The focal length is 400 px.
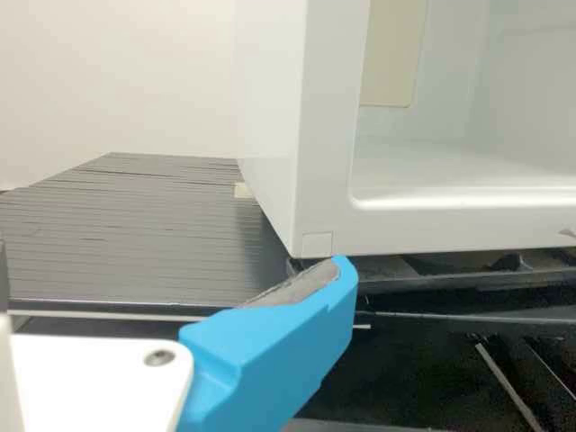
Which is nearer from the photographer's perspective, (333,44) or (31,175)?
(333,44)

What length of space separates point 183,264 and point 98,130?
0.680m

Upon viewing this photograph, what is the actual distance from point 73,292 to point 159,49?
26.69 inches

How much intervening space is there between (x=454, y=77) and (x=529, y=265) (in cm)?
29.4

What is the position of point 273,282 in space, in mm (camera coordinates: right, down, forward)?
(-11, 50, 301)

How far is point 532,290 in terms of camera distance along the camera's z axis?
0.294 m

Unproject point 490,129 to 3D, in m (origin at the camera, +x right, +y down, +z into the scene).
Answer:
(0.228, -0.097, 0.460)

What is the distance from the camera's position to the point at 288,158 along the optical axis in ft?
0.795

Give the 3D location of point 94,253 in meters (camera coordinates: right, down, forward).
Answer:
(-0.160, 0.031, 0.336)

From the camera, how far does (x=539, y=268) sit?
0.269 m

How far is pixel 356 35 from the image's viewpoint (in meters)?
0.207

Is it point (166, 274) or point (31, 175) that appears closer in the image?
point (166, 274)

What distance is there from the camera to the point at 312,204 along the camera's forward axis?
0.772 feet

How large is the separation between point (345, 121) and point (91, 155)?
32.55 inches

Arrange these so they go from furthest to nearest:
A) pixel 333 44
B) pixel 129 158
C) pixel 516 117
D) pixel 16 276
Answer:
pixel 129 158
pixel 516 117
pixel 16 276
pixel 333 44

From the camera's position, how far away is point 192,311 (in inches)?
10.54

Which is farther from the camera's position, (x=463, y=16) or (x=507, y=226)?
(x=463, y=16)

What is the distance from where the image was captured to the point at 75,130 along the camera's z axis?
884mm

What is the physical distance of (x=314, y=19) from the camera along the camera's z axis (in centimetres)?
20.1

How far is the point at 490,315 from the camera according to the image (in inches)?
10.39

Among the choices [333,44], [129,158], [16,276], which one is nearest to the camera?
[333,44]

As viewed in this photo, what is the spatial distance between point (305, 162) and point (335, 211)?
34mm

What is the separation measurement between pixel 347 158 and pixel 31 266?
9.90 inches
